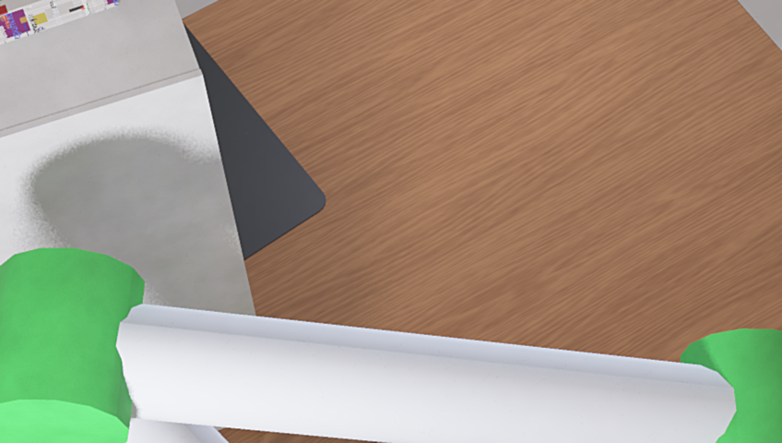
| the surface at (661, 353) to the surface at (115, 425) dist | 2.7 feet. |
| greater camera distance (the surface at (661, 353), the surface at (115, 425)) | The surface at (661, 353). |
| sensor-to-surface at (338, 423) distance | 4.2 feet. |
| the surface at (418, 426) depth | 4.2 feet. |
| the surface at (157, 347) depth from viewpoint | 4.0 feet. |
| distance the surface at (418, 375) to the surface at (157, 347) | 0.6 feet. |
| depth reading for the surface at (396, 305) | 6.3 feet. |
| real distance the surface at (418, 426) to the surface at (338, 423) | 0.2 feet. |
